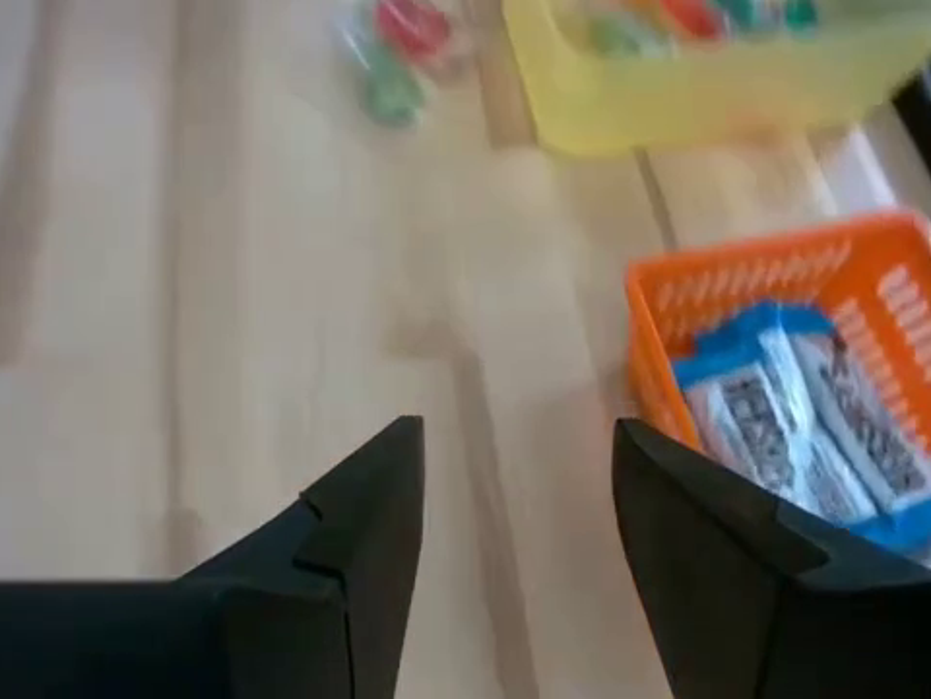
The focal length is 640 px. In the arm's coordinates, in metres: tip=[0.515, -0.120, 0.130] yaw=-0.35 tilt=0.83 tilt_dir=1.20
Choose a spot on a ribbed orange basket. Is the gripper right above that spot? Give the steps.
Ribbed orange basket: pixel (866, 313)
Going straight down, the gripper lands at: (494, 561)
Error right in the image ≈ 0.141 m
Error up in the image ≈ 0.087 m
Image right, in the arm's axes = (cos(yaw), sin(yaw)) = (cos(-0.35), sin(-0.35)) = (0.939, -0.343)
Image up, in the arm's axes = (-sin(yaw), cos(yaw)) = (0.343, 0.939)
Move = error right * image right + error up * image up = 0.141 * (0.939, -0.343) + 0.087 * (0.343, 0.939) = (0.162, 0.033) m
New position = tip + move = (0.515, -0.120) + (0.162, 0.033) = (0.677, -0.087) m
Length of the move = sqrt(0.162^2 + 0.033^2) = 0.165 m
Lined up (within 0.02 m)? 0.165 >= 0.02, so no
